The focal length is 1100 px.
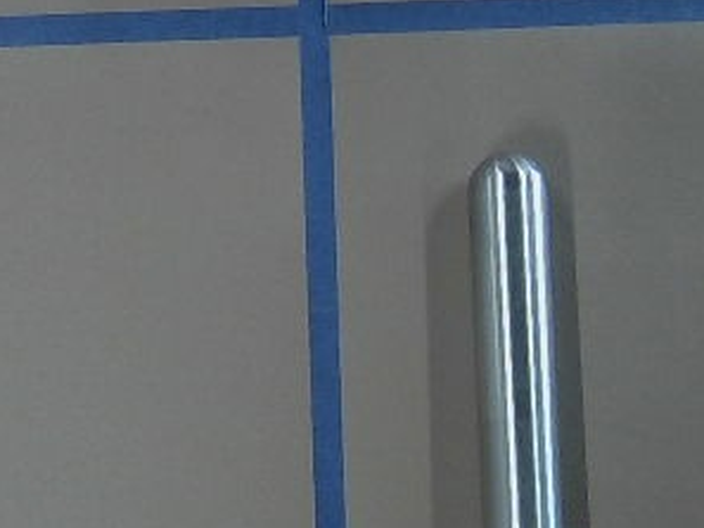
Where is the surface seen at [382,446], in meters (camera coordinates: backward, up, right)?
(-0.358, -0.059, 0.010)

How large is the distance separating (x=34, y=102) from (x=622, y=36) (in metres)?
0.190

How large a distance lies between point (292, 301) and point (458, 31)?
0.334 ft

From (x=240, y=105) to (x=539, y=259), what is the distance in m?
0.107

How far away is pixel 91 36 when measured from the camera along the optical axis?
355 mm

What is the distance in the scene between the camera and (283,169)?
0.359 m

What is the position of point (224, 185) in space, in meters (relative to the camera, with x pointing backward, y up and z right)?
(-0.357, 0.025, -0.041)

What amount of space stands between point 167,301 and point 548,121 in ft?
0.447

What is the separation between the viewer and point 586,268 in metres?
0.365

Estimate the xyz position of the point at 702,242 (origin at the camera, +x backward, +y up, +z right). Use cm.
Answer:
(-36.8, 0.6, 11.3)

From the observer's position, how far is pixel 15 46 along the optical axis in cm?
35.3

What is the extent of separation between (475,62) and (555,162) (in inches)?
1.62

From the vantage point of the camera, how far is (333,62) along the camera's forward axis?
0.361 meters

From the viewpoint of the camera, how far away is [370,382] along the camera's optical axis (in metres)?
0.359

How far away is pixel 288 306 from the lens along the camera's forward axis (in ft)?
1.172

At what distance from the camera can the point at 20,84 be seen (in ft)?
1.158

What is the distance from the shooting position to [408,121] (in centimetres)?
36.2

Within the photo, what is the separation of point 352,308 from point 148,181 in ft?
0.256
